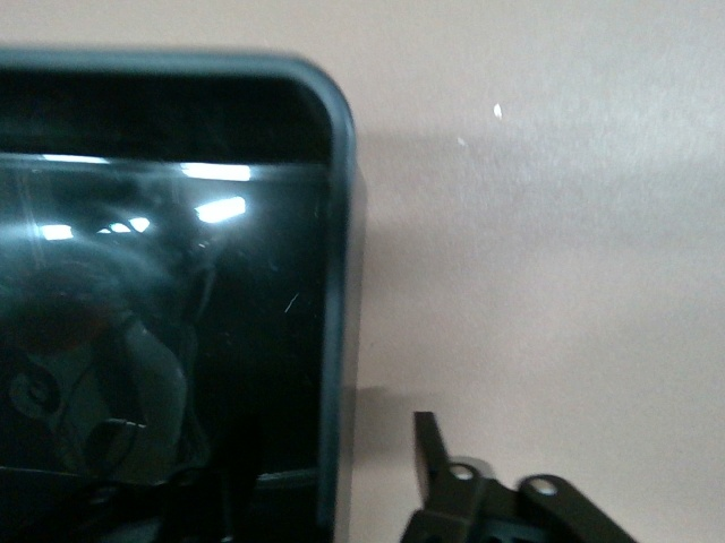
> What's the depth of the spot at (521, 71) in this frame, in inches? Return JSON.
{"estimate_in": 6.4}
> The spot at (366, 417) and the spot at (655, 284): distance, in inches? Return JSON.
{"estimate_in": 5.0}
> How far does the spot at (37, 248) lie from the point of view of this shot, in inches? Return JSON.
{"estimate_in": 7.1}
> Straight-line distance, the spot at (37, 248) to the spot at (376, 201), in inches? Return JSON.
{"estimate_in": 5.6}
